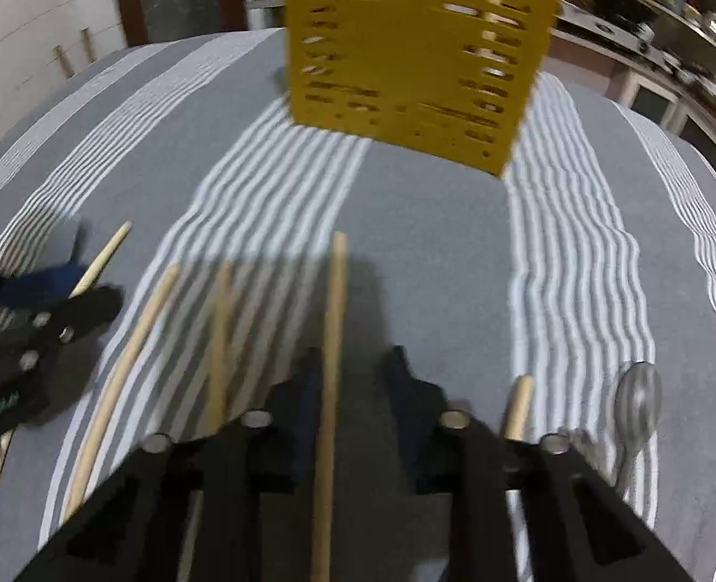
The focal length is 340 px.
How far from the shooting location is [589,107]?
269 mm

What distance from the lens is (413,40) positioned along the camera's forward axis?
0.470 feet

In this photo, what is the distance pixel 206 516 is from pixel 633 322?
7.73 inches

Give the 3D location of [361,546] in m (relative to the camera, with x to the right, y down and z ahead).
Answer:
(0.002, 0.088, 0.091)

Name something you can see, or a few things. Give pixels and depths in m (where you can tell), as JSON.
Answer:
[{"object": "yellow slotted caddy", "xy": [418, 57], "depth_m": 0.151}, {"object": "metal spoon", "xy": [637, 397]}, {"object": "fork", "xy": [579, 443]}]

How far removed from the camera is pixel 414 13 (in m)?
0.130

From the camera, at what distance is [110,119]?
22.9cm

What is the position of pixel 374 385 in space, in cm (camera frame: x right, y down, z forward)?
(0.6, 3.5, 12.3)

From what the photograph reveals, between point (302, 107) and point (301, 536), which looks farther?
point (302, 107)

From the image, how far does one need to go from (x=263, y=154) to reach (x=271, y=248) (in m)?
0.079

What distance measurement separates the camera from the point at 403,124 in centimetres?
18.9

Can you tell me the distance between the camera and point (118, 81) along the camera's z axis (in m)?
0.280

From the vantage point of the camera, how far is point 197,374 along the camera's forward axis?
0.398 ft

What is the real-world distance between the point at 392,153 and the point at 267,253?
0.104 meters

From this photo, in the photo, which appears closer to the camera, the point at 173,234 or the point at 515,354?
the point at 515,354

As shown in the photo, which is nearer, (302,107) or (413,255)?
(413,255)

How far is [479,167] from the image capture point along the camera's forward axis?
0.192 meters

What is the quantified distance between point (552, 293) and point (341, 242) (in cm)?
10.6
